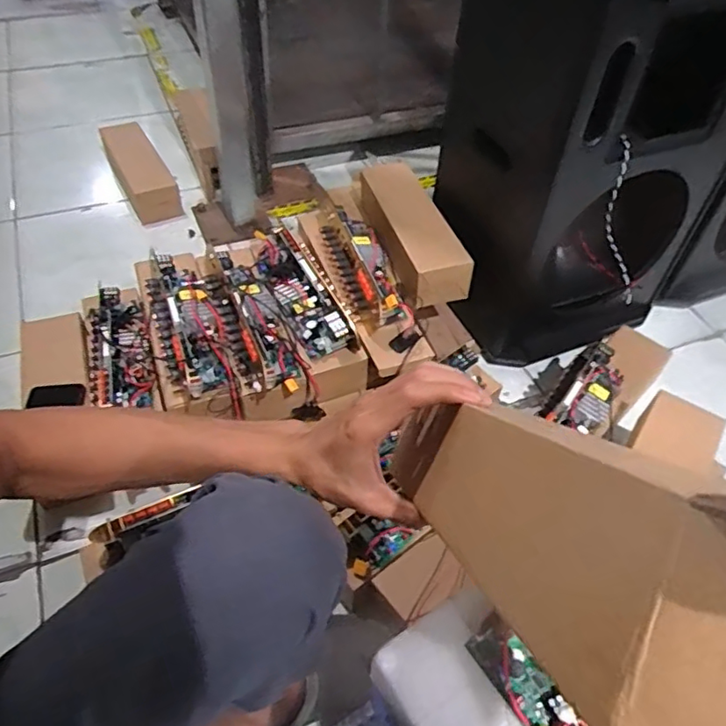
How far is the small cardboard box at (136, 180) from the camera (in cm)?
132.1
